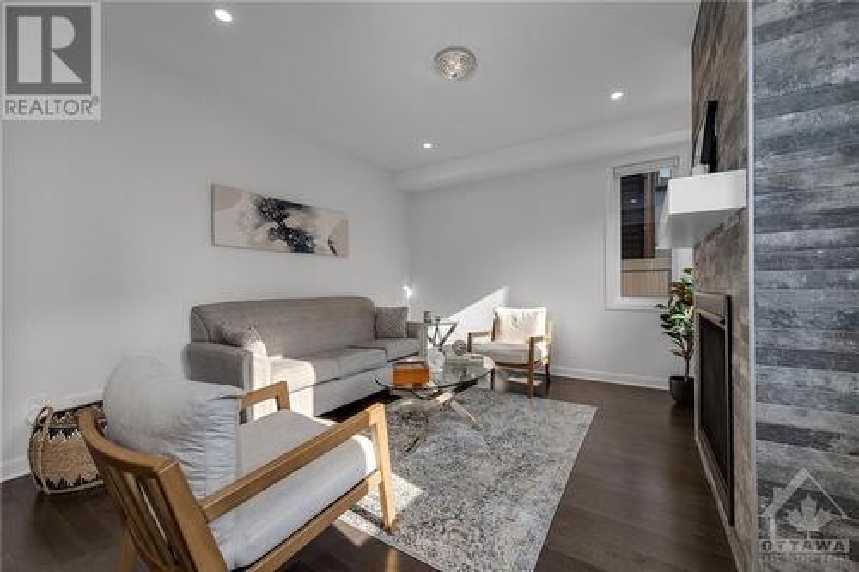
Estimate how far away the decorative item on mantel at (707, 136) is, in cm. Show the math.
Endpoints: (707, 101), (706, 174)
Real size: about 35.5 cm
Apparent size = sqrt((707 - 706)^2 + (174 - 101)^2) = 73 px
Focal length: about 340 px
Distance = focal length * real size / apparent size = 340 * 35.5 / 73 = 165.3 cm
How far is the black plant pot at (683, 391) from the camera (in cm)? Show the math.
Endpoints: (681, 375), (681, 407)
Real size: about 28.8 cm
Apparent size = 407 - 375 = 32 px
Distance = focal length * real size / apparent size = 340 * 28.8 / 32 = 306.0 cm
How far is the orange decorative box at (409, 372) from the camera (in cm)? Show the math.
Endpoints: (391, 373), (431, 373)
Real size: about 28.1 cm
Apparent size = 431 - 391 = 40 px
Distance = focal length * real size / apparent size = 340 * 28.1 / 40 = 238.8 cm
